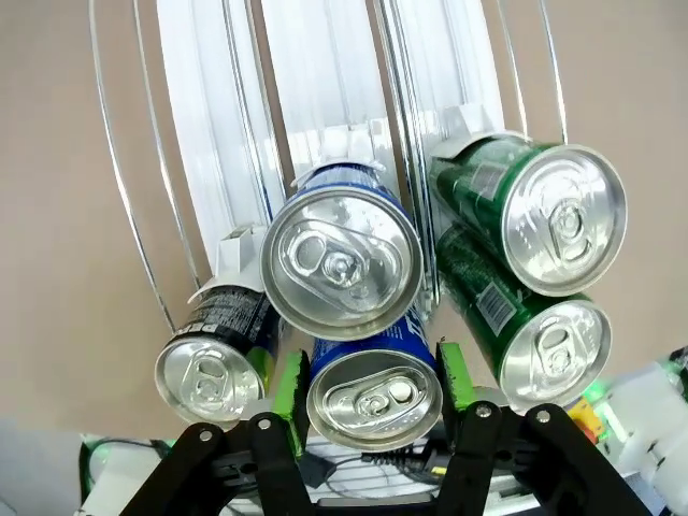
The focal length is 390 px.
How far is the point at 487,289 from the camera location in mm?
165

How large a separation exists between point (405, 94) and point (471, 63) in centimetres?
5.0

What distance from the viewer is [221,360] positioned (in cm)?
15.4

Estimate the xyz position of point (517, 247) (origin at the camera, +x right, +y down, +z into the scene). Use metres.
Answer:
(0.056, -0.009, 0.121)

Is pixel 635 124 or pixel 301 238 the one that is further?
pixel 635 124

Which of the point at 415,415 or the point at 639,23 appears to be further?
the point at 639,23

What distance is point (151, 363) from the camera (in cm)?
30.8

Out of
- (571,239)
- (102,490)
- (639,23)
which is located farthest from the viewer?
(102,490)

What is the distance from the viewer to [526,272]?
4.86 inches

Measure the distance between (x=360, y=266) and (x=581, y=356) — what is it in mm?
99

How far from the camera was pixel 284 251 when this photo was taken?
4.77 inches

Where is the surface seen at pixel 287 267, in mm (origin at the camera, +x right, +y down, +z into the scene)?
(-20, -3, 123)

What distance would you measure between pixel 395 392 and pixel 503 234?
66 millimetres

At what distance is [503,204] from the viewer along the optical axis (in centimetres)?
11.6

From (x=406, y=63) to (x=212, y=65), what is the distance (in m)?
0.13

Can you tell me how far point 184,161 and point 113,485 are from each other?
0.54 m

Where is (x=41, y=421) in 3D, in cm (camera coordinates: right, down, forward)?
(-38.5, 18.2, 34.8)

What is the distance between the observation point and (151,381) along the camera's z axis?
1.032 feet

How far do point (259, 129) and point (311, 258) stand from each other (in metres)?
0.15

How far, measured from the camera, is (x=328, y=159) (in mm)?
241

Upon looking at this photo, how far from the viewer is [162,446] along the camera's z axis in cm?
51.4

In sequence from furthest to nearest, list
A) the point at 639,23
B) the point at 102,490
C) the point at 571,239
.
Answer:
the point at 102,490 → the point at 639,23 → the point at 571,239
